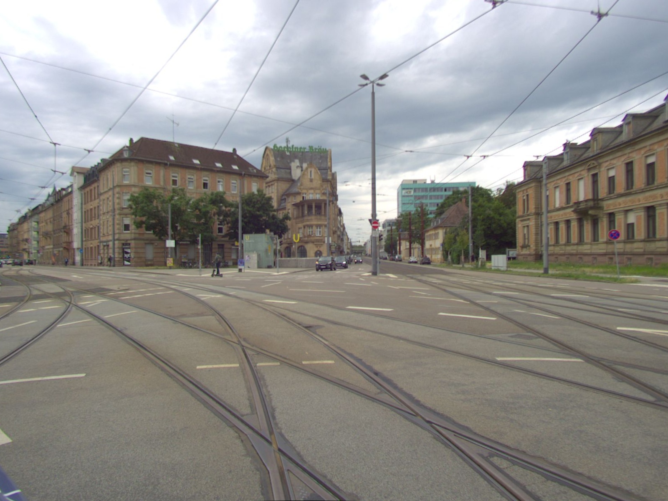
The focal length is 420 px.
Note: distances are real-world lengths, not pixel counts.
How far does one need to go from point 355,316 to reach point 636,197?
37.0 m

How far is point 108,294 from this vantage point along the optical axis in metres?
17.7

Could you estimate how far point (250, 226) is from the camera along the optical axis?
200ft

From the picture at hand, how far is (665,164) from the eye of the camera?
111 ft

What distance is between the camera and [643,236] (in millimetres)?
36232

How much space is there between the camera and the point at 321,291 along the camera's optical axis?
17.7m

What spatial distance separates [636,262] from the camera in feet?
122

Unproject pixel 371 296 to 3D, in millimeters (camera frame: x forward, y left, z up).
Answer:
(15294, -1352, -1618)

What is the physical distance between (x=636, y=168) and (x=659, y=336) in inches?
1436

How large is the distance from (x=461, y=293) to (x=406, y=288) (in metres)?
3.11

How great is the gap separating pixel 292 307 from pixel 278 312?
1.11 meters

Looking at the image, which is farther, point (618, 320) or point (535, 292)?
point (535, 292)

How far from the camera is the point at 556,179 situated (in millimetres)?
50799

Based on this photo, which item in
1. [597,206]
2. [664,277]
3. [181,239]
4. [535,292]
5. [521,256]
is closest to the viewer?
[535,292]

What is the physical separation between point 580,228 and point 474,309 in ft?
137

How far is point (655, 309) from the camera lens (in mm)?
11608

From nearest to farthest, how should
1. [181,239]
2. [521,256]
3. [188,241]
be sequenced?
[181,239] → [521,256] → [188,241]

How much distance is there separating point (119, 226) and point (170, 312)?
54.1 meters

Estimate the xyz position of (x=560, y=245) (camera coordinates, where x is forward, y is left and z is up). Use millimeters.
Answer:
(50086, -26104, 524)

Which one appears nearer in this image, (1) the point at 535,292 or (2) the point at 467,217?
(1) the point at 535,292

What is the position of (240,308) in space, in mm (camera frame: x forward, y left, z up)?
(12239, 2785, -1683)

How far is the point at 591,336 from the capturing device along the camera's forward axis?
774cm

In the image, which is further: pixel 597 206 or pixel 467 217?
pixel 467 217
